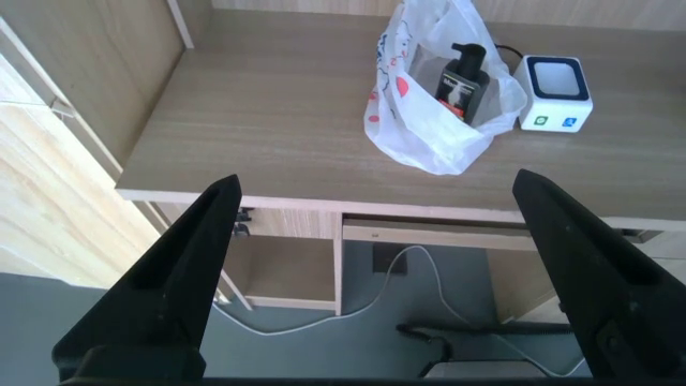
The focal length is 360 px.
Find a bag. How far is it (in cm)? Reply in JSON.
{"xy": [430, 118], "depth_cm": 44.9}
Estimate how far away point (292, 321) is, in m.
1.060
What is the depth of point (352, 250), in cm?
118.2
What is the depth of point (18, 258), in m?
0.923
